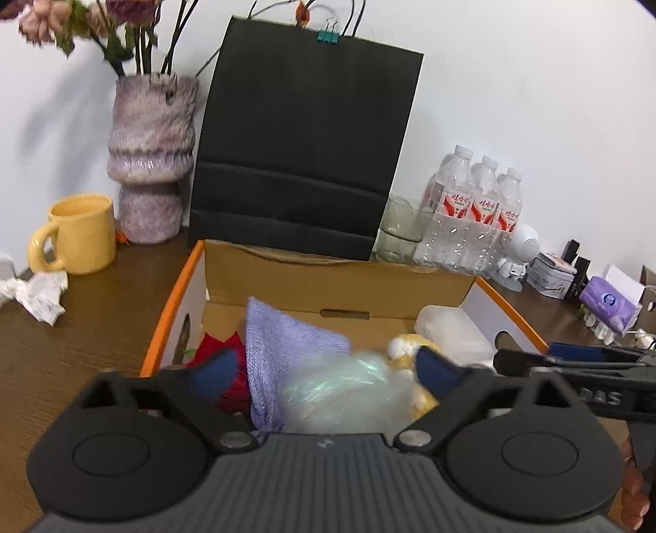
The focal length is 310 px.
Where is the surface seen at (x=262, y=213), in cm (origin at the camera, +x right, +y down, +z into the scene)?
(-8.4, -8.1, 39.3)

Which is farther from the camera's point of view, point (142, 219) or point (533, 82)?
point (533, 82)

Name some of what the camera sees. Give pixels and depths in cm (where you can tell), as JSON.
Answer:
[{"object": "orange-rimmed cardboard box", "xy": [340, 283], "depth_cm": 33.1}, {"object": "purple pack", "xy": [607, 304]}, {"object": "black paper bag", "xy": [304, 135], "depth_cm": 35.4}, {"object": "yellow mug", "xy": [78, 234], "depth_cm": 27.2}, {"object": "iridescent plastic wrap", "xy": [349, 398]}, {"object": "purple cloth", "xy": [287, 340], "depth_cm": 23.9}]

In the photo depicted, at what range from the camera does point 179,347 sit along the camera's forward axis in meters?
0.197

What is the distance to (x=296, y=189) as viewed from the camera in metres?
0.384

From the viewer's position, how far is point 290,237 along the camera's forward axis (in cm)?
41.2

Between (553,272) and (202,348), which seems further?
(553,272)

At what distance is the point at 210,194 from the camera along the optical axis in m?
0.370

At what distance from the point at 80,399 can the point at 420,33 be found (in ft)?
1.928

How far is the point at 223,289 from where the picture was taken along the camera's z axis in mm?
311

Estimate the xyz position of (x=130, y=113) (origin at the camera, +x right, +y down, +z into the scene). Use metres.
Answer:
(-0.250, -0.205, 0.290)

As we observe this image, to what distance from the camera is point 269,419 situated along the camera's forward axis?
17.2cm

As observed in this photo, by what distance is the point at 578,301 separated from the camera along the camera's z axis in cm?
57.8

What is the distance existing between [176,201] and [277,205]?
6.41 inches

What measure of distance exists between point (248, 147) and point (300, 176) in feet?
0.253

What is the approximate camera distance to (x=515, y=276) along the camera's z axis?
568 millimetres

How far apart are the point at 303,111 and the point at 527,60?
483 mm

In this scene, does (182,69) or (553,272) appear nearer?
(182,69)
